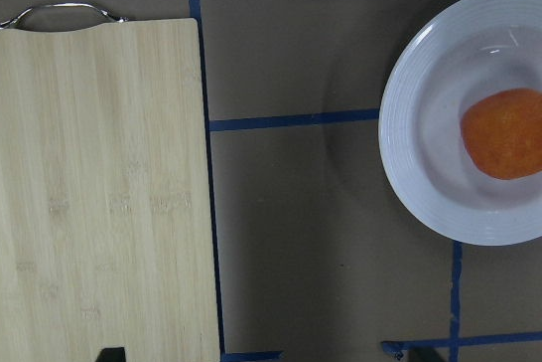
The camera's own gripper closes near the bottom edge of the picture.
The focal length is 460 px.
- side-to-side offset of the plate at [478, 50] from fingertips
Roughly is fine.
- 21 centimetres right
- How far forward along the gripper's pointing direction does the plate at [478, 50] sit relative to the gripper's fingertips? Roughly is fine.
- about 27 centimetres
